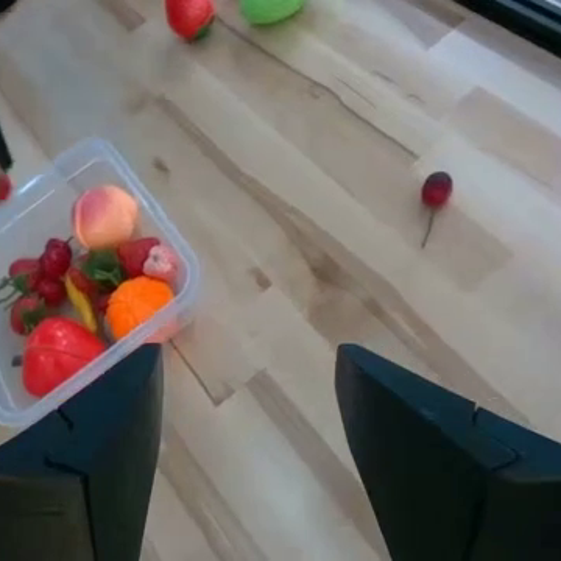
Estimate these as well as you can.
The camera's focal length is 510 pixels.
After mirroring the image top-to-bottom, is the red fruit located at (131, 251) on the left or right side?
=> Left
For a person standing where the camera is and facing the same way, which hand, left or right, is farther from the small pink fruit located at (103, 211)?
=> Right
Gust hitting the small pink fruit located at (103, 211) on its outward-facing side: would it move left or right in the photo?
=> Right
